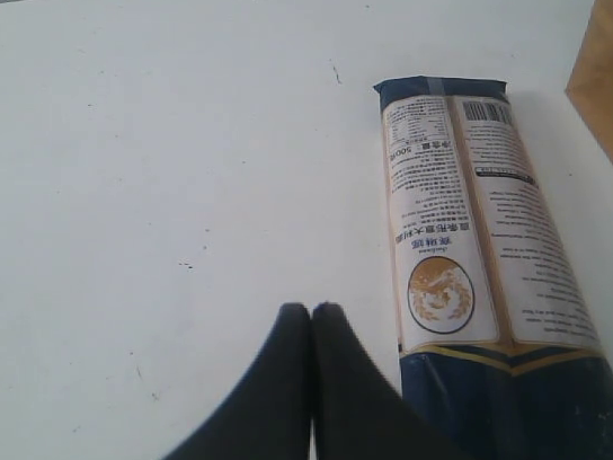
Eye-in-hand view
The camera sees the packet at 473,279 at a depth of 25.7 cm.
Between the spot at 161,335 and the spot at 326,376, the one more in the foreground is the spot at 326,376.
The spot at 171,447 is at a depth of 25.9 cm.
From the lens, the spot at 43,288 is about 33.5 cm away.
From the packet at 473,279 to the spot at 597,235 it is 10.9 cm.
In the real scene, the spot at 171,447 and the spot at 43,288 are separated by 13.8 cm, point to point.
